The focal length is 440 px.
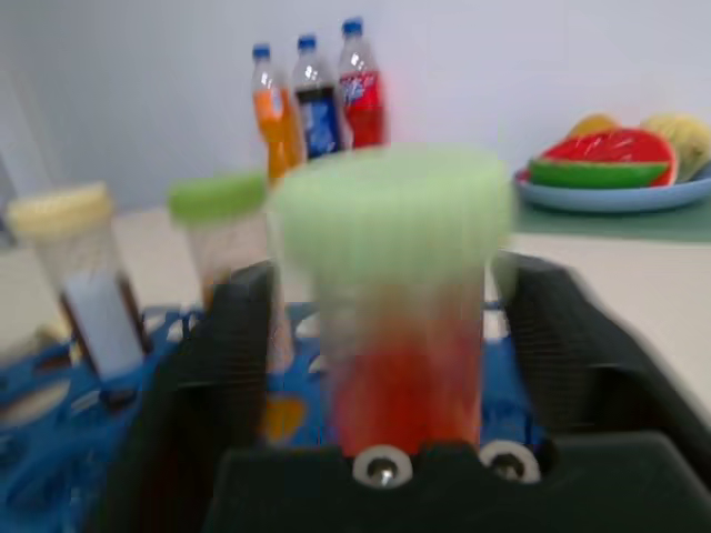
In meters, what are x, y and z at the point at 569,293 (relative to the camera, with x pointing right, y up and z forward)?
(0.040, -0.005, 0.080)

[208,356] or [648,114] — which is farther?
[648,114]

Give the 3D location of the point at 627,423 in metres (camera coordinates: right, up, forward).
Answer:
(0.042, -0.024, 0.066)

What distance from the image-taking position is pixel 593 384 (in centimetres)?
6.7

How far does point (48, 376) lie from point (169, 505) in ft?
0.575

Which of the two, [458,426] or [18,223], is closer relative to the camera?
[458,426]

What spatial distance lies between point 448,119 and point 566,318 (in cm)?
56.3

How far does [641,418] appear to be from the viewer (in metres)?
0.064

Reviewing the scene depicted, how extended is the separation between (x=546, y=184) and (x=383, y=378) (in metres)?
0.358

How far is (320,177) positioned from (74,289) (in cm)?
13.5

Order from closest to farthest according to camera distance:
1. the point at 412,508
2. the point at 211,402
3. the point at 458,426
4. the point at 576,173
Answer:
the point at 412,508, the point at 211,402, the point at 458,426, the point at 576,173

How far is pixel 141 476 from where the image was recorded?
2.27 inches

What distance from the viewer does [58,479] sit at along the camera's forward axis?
5.28 inches

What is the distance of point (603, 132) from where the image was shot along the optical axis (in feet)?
1.370

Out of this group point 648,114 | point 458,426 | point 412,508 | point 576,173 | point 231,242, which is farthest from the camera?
point 648,114

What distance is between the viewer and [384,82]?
24.39 inches

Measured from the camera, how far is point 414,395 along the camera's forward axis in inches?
3.48

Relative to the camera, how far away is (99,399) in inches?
6.86

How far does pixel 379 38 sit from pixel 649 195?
40.5 centimetres

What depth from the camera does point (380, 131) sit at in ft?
2.133

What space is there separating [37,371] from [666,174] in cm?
48.5

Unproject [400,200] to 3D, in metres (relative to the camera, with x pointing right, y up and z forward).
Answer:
(0.008, 0.010, 0.071)

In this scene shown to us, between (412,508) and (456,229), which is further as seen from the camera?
(456,229)
